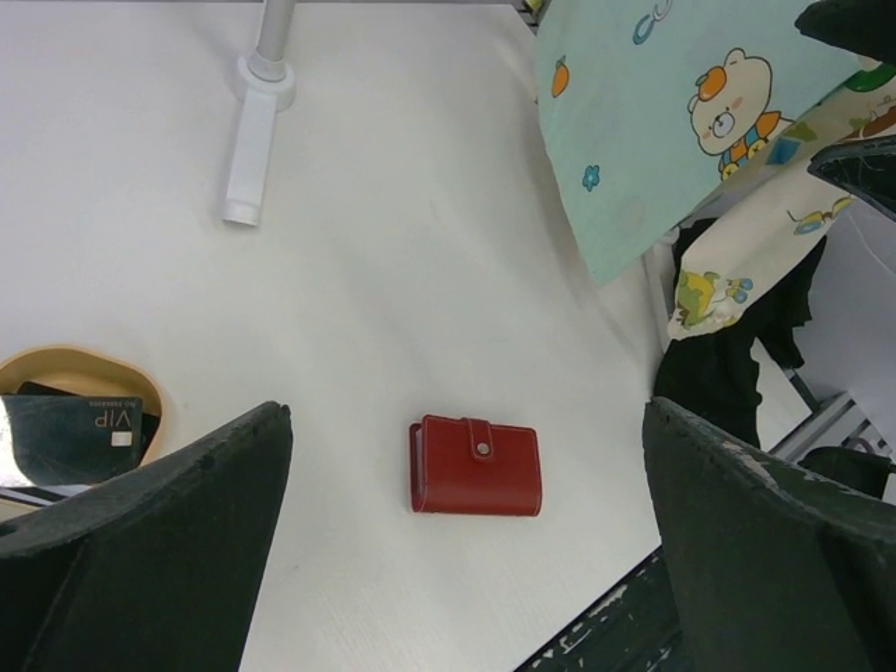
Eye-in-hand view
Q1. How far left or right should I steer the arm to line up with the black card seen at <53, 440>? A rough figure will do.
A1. left by 25 cm

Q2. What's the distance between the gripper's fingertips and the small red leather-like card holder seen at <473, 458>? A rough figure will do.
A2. approximately 34 cm

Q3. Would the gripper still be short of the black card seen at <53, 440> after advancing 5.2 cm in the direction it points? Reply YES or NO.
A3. YES

